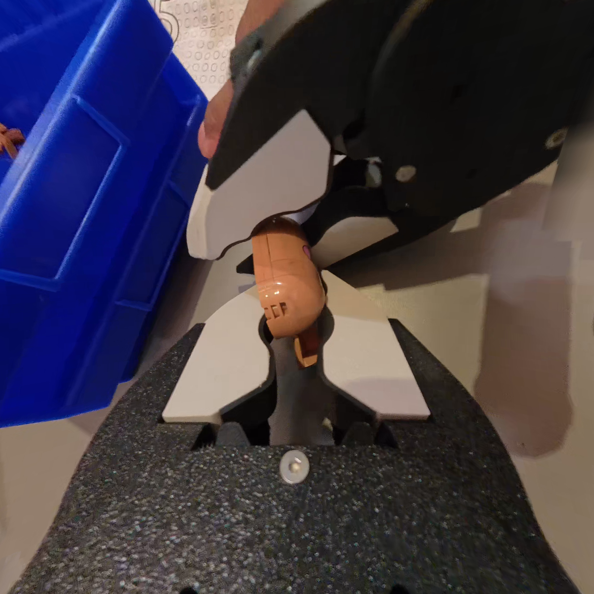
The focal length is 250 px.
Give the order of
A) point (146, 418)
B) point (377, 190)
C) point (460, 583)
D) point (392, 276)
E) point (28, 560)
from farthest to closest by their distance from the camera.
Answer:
point (28, 560)
point (392, 276)
point (377, 190)
point (146, 418)
point (460, 583)

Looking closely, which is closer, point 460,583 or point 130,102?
point 460,583

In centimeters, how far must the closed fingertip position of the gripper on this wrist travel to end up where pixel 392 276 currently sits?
5.8

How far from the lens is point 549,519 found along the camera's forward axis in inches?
4.13

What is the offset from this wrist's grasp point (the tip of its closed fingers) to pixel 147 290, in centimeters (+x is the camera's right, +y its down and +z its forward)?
(-9.2, 0.5, 1.1)

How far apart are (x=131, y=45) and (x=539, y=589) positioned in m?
0.210

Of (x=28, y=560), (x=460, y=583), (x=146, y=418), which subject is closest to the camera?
(x=460, y=583)

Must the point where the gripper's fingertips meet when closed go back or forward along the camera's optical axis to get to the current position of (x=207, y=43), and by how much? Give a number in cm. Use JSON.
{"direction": "forward", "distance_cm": 5.5}

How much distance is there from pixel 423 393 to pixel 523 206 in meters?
0.138

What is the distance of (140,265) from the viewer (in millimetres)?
148

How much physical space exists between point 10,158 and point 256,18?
323mm

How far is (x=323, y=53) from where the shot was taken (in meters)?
0.054

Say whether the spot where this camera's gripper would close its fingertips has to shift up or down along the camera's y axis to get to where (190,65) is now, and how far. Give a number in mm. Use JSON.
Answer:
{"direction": "up", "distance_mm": 179}

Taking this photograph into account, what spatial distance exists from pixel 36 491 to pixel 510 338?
32.5 cm

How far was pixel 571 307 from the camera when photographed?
0.120 metres

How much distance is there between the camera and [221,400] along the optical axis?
6.7 centimetres

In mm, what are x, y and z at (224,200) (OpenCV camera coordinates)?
(-26, -35, 89)

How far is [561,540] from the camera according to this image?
102mm

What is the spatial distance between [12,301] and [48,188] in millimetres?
47

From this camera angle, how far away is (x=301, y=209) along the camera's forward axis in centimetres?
9.5

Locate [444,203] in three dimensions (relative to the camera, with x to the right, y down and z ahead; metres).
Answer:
(0.055, -0.035, 0.093)

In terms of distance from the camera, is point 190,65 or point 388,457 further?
point 190,65

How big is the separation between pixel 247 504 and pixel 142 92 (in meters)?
0.172

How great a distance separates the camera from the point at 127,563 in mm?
38

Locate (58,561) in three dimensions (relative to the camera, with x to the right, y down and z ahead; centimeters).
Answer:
(-4.0, 4.4, 4.2)

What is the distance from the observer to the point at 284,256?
9.3cm

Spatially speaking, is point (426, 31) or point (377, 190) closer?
point (426, 31)
